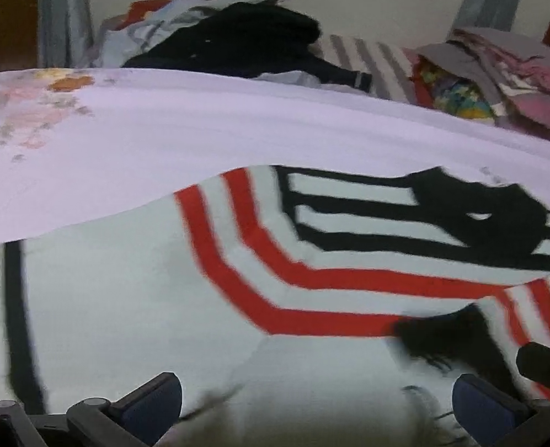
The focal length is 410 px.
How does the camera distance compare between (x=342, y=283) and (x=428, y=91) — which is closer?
(x=342, y=283)

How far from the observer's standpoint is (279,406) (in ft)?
0.670

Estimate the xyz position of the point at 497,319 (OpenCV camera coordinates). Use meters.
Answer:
(0.156, 0.065, 0.255)

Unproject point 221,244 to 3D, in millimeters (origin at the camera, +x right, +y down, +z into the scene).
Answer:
(-37, 14, 284)

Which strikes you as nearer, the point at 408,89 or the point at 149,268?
the point at 149,268

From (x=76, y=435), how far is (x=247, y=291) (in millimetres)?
181

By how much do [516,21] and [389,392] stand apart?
196.4 cm

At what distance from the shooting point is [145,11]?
4.278 ft

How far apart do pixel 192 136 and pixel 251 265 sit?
0.174m

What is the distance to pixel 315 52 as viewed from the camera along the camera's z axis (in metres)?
1.416

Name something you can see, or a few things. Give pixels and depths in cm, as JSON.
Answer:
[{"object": "black collar", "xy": [478, 216], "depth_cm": 34.3}, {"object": "white sweater", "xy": [126, 294], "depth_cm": 25.4}, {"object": "pink bed sheet", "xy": [208, 116], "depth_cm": 41.6}]

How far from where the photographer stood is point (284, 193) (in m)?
0.324

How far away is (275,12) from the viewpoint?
1171 millimetres

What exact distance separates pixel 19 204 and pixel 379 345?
0.303m

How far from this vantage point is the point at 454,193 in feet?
1.177

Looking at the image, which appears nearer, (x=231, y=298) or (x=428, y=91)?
(x=231, y=298)

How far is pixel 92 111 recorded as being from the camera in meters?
0.412

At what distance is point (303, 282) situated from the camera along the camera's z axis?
26.8cm
